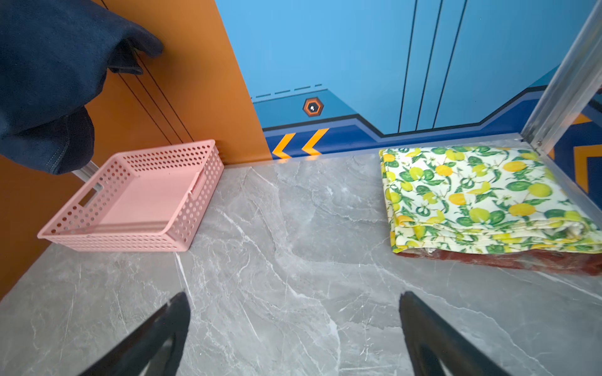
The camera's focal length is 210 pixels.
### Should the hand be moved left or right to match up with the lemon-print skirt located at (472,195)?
right

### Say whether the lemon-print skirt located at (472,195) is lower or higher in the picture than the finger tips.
higher

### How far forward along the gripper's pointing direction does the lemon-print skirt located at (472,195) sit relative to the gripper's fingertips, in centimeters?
20 centimeters

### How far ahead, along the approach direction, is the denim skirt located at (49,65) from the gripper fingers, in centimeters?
24 centimeters

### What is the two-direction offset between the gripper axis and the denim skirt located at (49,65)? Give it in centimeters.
30 centimeters left, 9 centimeters up

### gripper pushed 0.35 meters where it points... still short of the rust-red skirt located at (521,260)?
no

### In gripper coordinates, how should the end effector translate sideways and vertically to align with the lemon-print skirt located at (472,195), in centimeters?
26 centimeters right, 7 centimeters down

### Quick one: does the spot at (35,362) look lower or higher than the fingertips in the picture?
lower

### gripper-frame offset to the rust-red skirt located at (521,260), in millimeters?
305 millimeters right, 126 millimeters down, 141 millimeters forward

